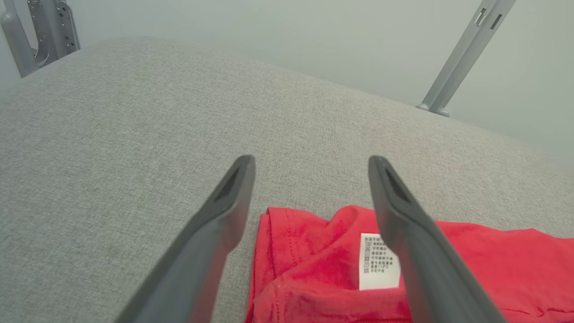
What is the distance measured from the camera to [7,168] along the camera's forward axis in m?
0.214

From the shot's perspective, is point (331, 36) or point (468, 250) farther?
point (331, 36)

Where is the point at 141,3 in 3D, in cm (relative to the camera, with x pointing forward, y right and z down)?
(68.9, -35.7, -39.1)

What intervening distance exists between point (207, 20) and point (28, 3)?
0.427 m

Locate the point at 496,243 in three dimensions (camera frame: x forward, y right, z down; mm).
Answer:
(234, 181, 71)

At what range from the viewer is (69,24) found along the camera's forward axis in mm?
741

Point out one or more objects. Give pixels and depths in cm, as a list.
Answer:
- garment (520, 274): 21.6 cm

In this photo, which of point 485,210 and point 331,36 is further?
point 331,36

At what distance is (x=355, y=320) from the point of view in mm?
175

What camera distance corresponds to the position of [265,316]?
0.145 meters

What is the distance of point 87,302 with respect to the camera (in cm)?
16.6

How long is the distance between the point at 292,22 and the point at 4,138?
0.591 m

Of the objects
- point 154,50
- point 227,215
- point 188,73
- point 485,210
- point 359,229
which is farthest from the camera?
point 154,50

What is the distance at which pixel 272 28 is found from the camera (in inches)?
26.89

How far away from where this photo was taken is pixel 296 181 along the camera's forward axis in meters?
0.252

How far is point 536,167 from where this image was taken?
37.3cm

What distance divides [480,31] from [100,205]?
2.613ft

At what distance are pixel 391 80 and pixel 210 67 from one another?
0.521 meters
